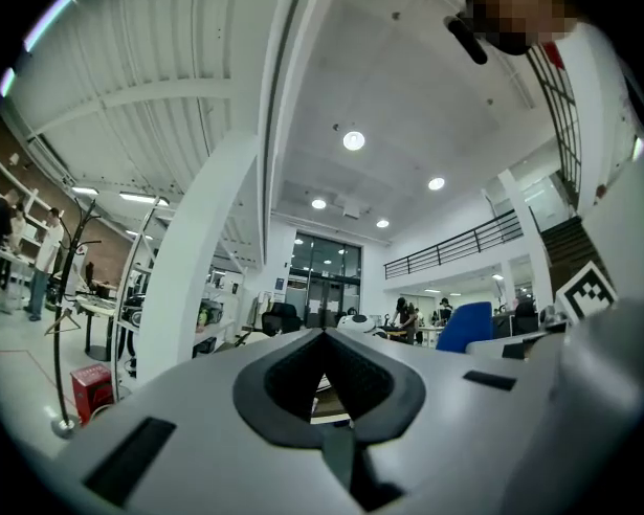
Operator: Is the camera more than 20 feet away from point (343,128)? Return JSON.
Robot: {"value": false}
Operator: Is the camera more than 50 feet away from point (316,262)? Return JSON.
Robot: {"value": false}
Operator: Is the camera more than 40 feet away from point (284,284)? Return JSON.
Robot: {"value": false}
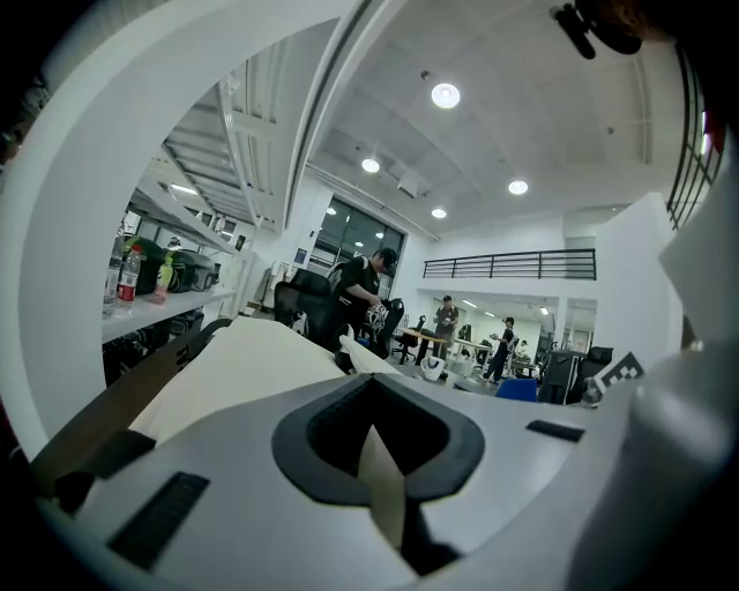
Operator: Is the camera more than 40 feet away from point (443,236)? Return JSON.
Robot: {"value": false}
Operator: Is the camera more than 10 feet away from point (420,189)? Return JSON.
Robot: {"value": true}
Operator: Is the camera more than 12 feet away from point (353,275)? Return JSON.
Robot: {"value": false}
